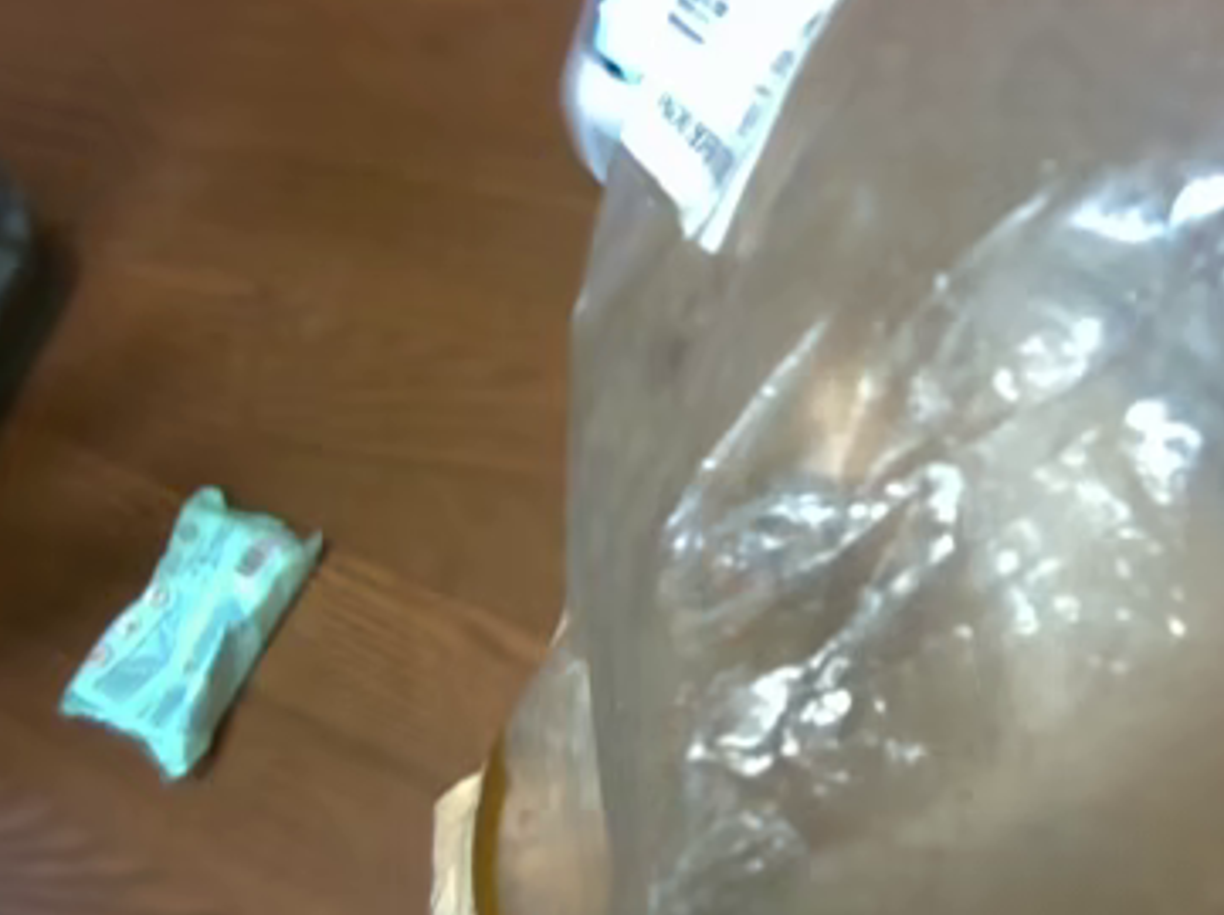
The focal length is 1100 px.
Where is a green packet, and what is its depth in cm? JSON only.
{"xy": [157, 686], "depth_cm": 49.8}
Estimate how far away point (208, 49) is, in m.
0.690
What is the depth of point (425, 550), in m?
0.527
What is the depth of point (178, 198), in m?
0.649
